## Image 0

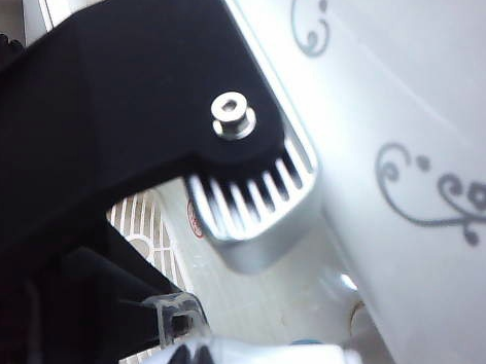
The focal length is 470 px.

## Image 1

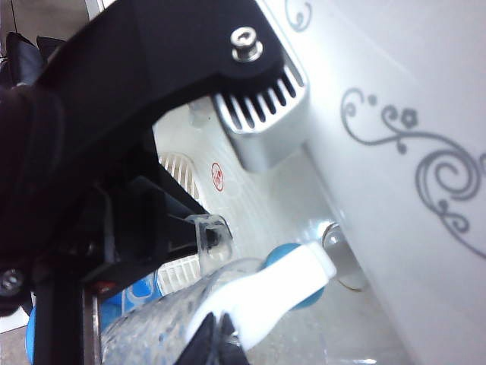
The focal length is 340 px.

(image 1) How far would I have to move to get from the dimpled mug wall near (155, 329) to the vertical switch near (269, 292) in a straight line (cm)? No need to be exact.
~6 cm
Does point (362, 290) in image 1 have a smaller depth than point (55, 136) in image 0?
no
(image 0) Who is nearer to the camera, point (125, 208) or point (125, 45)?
point (125, 45)
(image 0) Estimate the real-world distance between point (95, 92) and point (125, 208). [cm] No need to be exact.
~27 cm
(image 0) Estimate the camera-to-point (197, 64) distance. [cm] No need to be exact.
~8 cm
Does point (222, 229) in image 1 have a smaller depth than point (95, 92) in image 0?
no
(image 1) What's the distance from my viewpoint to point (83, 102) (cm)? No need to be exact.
~10 cm
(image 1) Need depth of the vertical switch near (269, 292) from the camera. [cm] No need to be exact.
~11 cm
